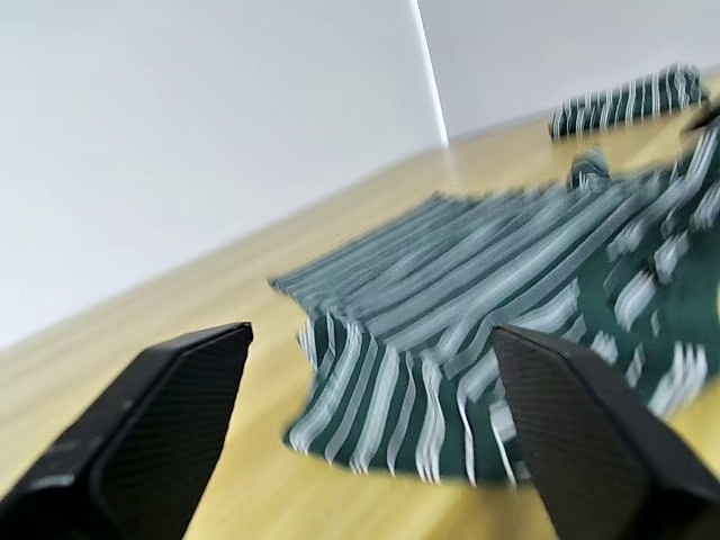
The distance from the camera to the bare white wall at (x=201, y=135) is 64.9 cm.
The distance from the camera to the spot at pixel (x=401, y=140) is 92.2 cm.
The distance from the camera to the spot at pixel (x=181, y=36) is 60.1 cm.
